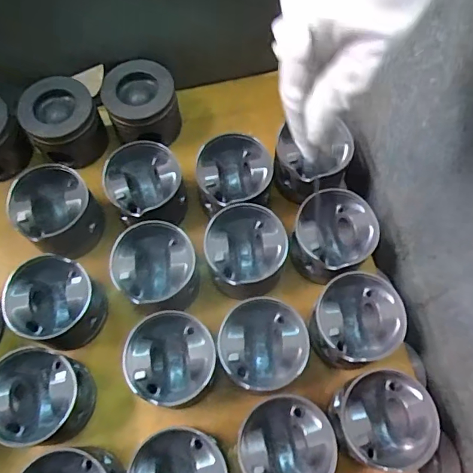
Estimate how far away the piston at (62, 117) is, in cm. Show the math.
Opposite edges: (40, 80), (87, 166)
Physical span ≈ 12.3 cm
Span in pixels = √((87 − 40)² + (166 − 80)²) = 98 px
Focal length ≈ 470 px
Depth = focal length × physical span / span in pixels = 470 × 12.3 / 98 = 59.0 cm
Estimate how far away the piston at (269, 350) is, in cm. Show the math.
Opposite edges: (262, 297), (262, 392)
Physical span ≈ 10.1 cm
Span in pixels = 392 − 297 = 95 px
Depth = focal length × physical span / span in pixels = 470 × 10.1 / 95 = 50.0 cm
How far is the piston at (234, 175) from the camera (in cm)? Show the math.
Opposite edges: (216, 137), (216, 213)
Physical span ≈ 9.3 cm
Span in pixels = 213 − 137 = 76 px
Depth = focal length × physical span / span in pixels = 470 × 9.3 / 76 = 57.5 cm
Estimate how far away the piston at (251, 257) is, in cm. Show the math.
Opposite edges: (245, 202), (245, 298)
Physical span ≈ 10.9 cm
Span in pixels = 298 − 202 = 96 px
Depth = focal length × physical span / span in pixels = 470 × 10.9 / 96 = 53.4 cm
